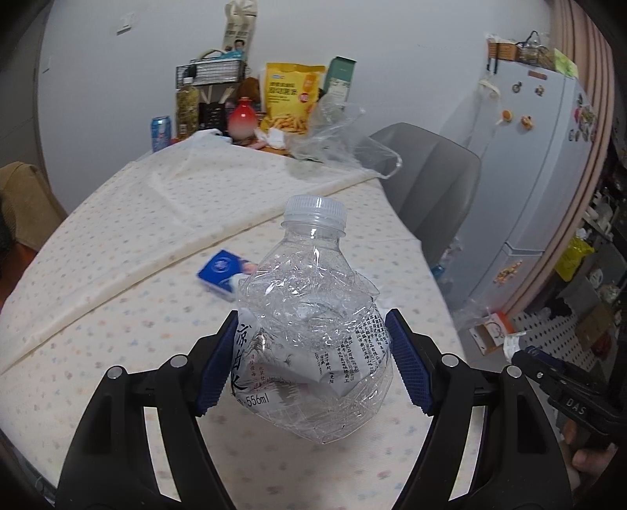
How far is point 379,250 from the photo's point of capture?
36.5 centimetres

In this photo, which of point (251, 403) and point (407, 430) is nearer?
point (251, 403)

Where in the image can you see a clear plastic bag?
[337,137]

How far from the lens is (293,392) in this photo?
0.09 m

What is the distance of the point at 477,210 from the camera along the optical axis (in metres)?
1.01

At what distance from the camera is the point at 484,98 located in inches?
31.43

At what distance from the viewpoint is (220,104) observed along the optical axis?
712mm

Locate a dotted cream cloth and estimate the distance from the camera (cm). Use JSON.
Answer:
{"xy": [137, 243], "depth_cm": 28.6}

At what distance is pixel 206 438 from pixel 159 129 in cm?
73.4

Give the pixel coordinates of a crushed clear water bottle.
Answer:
[314, 314]

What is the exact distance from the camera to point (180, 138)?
69.3 cm

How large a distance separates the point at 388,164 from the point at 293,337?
539 millimetres

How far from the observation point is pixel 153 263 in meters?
0.25

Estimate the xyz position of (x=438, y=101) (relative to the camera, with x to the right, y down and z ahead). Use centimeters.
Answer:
(61.2, -73.4, 89.2)

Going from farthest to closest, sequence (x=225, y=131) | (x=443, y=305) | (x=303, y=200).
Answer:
(x=225, y=131)
(x=443, y=305)
(x=303, y=200)

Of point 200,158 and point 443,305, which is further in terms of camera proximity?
point 200,158

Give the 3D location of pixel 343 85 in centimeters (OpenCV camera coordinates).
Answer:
(11.9, -66.4, 79.8)

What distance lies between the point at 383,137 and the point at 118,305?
912mm

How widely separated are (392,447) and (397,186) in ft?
2.65

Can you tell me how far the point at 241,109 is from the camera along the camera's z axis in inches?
26.36
